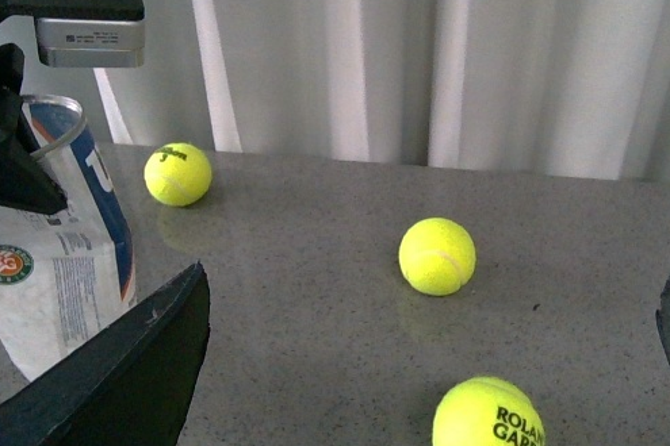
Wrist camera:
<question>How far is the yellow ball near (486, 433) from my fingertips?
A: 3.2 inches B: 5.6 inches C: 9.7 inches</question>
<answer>C</answer>
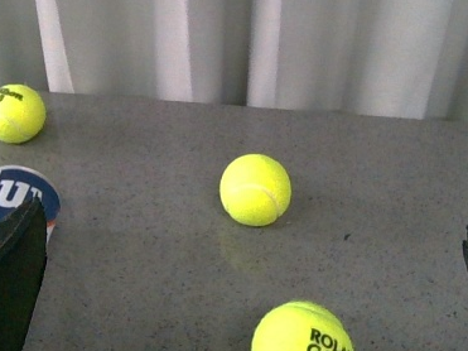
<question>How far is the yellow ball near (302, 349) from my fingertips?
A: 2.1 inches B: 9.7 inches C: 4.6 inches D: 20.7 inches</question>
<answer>B</answer>
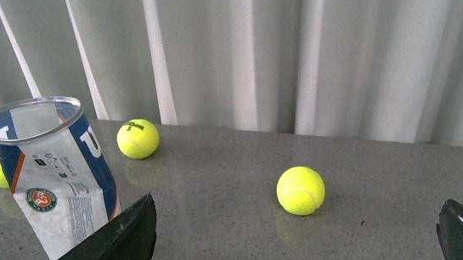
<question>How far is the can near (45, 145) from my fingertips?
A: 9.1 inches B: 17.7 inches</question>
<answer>A</answer>
